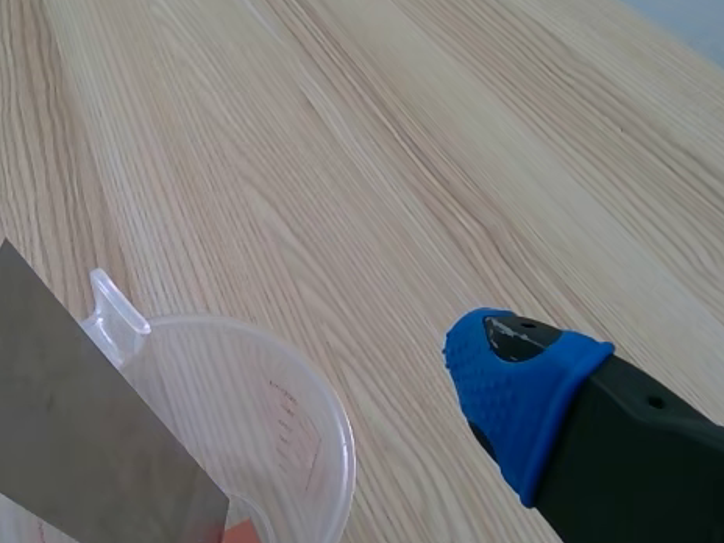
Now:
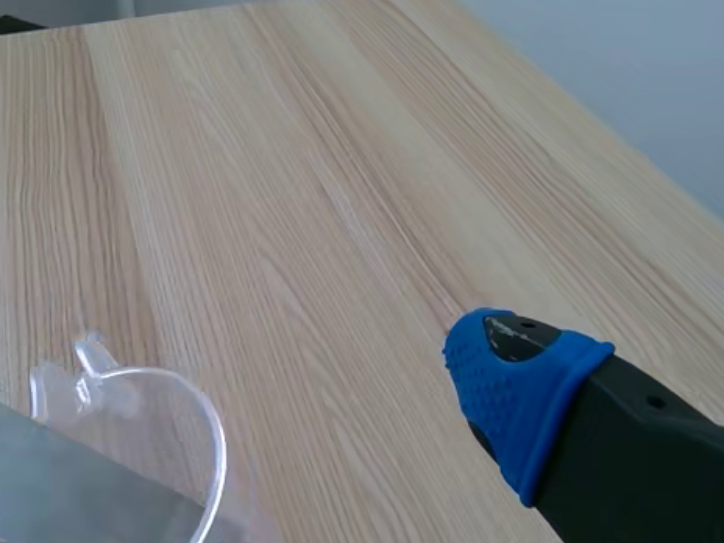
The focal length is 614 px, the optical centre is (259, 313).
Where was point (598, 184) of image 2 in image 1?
[622, 72]
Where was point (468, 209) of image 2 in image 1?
[477, 111]
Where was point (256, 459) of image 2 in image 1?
[253, 412]
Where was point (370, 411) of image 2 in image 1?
[381, 346]
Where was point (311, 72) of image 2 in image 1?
out of view
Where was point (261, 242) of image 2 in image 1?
[242, 166]
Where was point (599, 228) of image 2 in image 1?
[628, 120]
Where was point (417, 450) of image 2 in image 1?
[439, 386]
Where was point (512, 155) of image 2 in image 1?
[521, 47]
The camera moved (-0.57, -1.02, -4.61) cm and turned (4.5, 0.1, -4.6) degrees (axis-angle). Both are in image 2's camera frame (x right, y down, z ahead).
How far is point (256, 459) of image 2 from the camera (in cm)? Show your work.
Match in image 1: (253, 412)
Lens distortion: small
Without the rotation = (253, 412) rotated by (-4.5, -0.1, 4.6) degrees = (242, 461)
Shift in x = 242 - 256 = -14 px
Pixels from centre = 242 - 259 = -17 px
Depth = (focal length × move right - pixels from centre × move ahead) / shift = (614 × (-0.57) - (-17) × (-4.61)) / (-14) = (-349.98 - 78.37) / (-14) = -428.35 / (-14) = 30.6 cm
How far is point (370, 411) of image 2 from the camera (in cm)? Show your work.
Match in image 1: (381, 346)
Lens distortion: small
Without the rotation = (381, 346) rotated by (-4.5, -0.1, 4.6) degrees = (376, 404)
Shift in y = 404 - 411 = -7 px, too small to triangulate
Depth by eye ≈ 32.0 cm
